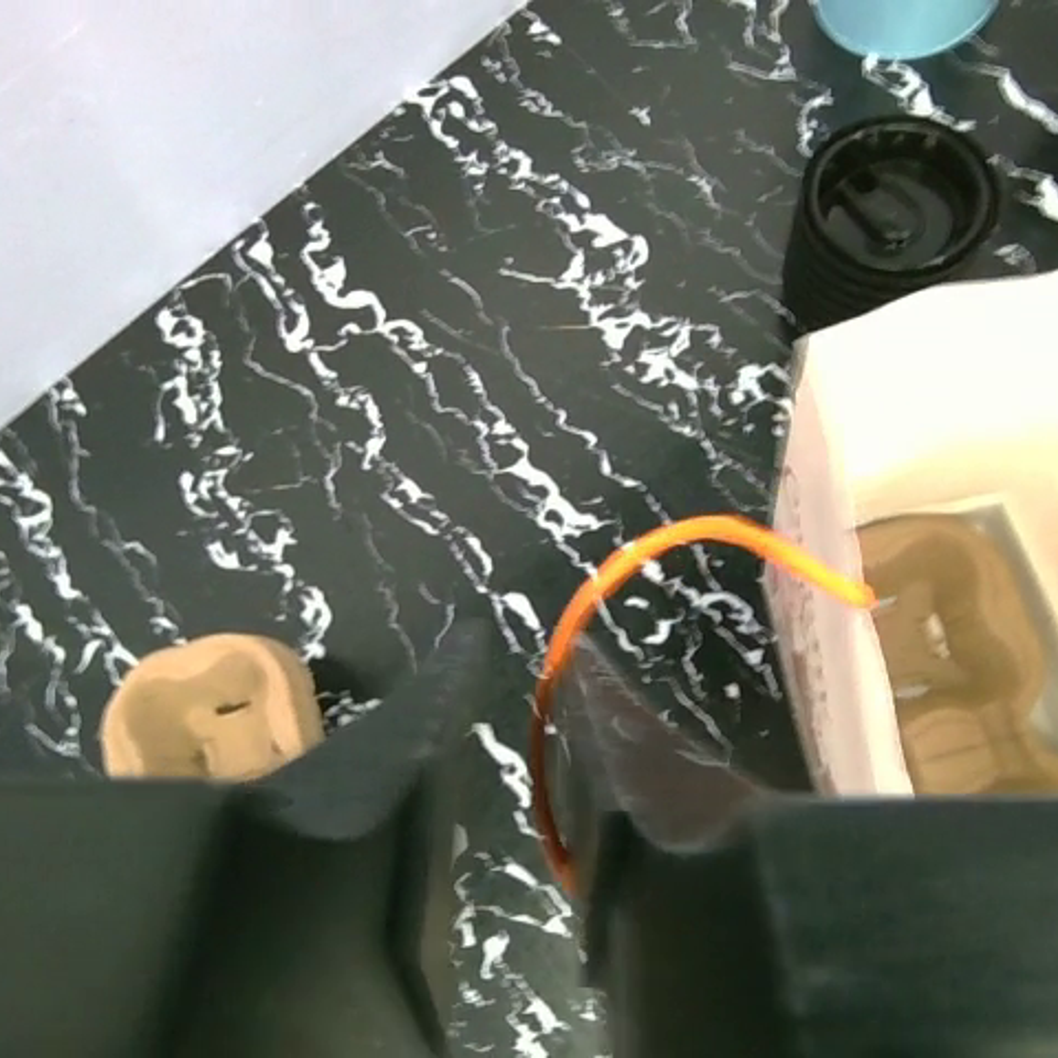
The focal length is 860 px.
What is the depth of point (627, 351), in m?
0.51
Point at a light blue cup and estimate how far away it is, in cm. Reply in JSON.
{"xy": [895, 38], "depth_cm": 50.2}
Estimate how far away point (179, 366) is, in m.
0.58
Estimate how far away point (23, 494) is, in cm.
58.1
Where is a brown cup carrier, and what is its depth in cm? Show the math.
Pixel: (214, 706)
Edge pixels: (109, 707), (316, 707)
Apparent size = 316 - 109 = 207 px
Actual size ≈ 10.9 cm
Distance = focal length × actual size / apparent size = 860 × 10.9 / 207 = 45.3 cm
